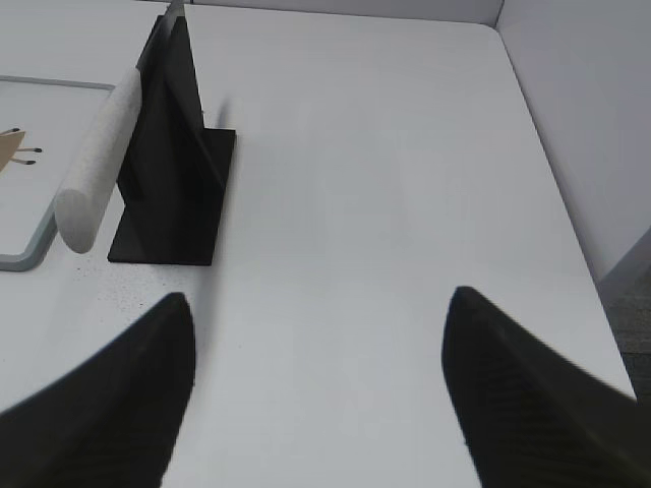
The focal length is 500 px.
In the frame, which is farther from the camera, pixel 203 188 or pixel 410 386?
pixel 203 188

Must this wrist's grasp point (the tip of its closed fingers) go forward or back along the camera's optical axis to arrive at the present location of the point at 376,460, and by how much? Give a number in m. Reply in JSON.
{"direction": "forward", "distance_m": 0.193}

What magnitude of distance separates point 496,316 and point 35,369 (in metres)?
0.336

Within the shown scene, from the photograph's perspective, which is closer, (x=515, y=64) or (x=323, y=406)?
(x=323, y=406)

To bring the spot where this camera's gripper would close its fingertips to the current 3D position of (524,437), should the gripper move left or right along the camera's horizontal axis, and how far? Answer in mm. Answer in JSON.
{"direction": "right", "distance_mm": 33}

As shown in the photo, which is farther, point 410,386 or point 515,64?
point 515,64

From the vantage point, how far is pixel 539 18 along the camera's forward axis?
21.73 inches

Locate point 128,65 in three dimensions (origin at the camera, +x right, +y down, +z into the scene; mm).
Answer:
(-215, -173, 545)

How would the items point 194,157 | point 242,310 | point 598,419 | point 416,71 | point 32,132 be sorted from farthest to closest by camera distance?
1. point 416,71
2. point 32,132
3. point 194,157
4. point 242,310
5. point 598,419

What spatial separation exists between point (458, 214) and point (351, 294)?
0.131 m

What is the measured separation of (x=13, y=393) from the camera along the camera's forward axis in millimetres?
324

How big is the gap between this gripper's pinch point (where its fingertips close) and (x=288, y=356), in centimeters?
24.2

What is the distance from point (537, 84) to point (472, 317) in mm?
518

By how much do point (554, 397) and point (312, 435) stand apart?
272 millimetres

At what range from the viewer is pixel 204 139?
47.0 centimetres

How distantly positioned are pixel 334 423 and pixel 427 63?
430 mm

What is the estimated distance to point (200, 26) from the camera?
0.605 m

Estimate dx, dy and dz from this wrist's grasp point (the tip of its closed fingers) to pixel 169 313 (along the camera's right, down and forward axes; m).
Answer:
(-0.032, -0.007, -0.017)

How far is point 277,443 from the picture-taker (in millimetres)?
316

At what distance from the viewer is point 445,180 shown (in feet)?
1.543

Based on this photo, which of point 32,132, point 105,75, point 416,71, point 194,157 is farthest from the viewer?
point 416,71

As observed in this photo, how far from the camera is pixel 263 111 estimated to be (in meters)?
0.516

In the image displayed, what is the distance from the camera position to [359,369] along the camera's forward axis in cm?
34.9

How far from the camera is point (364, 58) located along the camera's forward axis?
0.587 m

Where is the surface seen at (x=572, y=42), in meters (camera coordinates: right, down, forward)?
(0.237, -0.177, 0.488)

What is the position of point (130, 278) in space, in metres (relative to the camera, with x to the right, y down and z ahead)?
(-0.150, 0.040, 0.383)

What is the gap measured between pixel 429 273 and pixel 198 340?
185 mm
